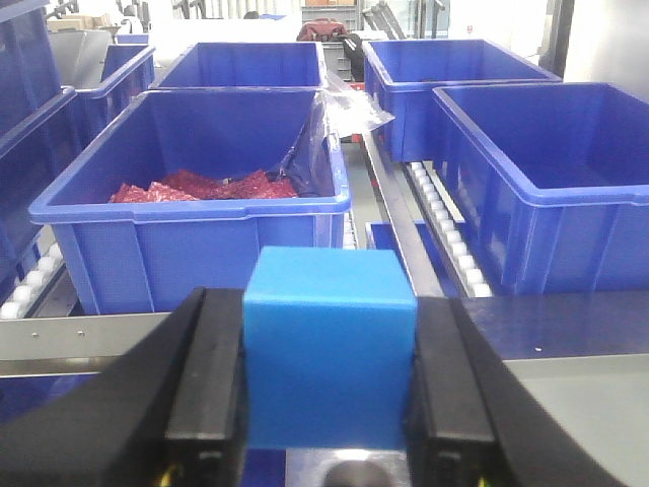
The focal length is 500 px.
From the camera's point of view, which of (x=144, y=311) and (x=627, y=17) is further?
(x=627, y=17)

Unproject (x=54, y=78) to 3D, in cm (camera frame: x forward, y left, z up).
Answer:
(88.2, 45.2, 24.8)

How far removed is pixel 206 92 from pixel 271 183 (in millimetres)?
235

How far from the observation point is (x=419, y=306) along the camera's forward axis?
4.30 inches

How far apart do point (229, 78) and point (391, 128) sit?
1.760 ft

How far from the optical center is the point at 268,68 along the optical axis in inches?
53.07

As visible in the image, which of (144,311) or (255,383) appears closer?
(255,383)

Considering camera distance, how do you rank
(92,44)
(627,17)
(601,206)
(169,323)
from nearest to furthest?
(169,323) < (601,206) < (627,17) < (92,44)

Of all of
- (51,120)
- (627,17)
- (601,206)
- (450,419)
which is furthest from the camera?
(627,17)

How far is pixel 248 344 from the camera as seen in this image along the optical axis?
0.322 feet

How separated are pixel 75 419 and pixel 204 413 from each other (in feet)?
0.063

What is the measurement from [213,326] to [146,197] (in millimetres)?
623

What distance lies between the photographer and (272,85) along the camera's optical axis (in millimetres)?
1359

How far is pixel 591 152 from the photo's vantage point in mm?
946

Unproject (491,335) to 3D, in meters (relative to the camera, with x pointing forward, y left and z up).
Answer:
(0.541, -0.192, -0.124)

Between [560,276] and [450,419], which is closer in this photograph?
[450,419]

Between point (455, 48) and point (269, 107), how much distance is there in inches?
26.18

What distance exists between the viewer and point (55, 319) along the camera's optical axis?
621mm

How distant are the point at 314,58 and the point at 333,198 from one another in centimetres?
86.9

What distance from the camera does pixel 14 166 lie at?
74.4 centimetres

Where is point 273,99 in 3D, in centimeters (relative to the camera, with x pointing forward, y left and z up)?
(95.3, 7.5, 22.9)

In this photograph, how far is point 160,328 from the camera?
0.323ft

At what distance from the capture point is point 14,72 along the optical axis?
2.509 feet
